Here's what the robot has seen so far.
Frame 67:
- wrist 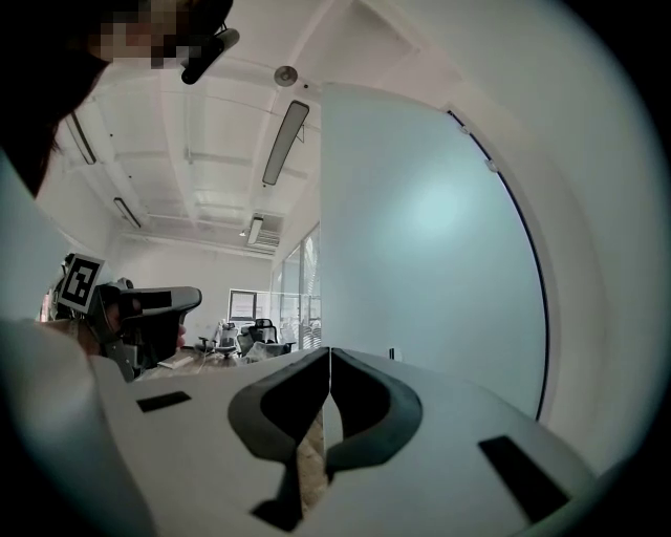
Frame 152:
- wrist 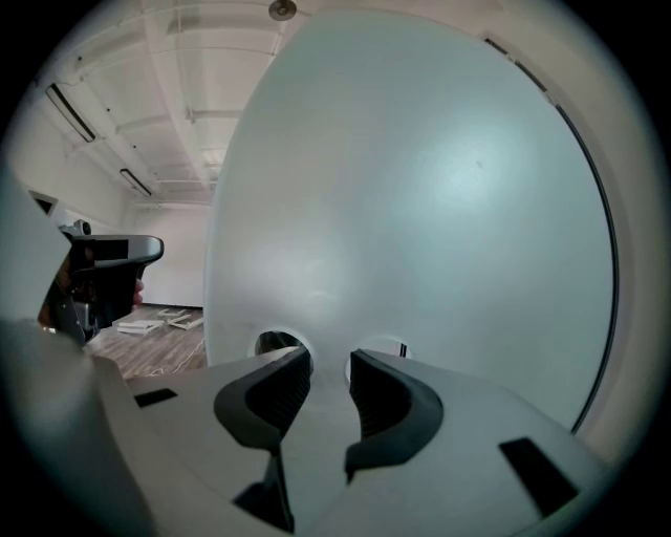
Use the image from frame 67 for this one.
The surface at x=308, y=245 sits 2.5 m from the camera.
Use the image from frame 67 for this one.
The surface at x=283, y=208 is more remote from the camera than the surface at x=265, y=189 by 0.7 m.
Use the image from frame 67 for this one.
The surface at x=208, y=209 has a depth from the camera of 3.3 m.
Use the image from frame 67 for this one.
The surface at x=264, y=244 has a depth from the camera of 4.3 m.
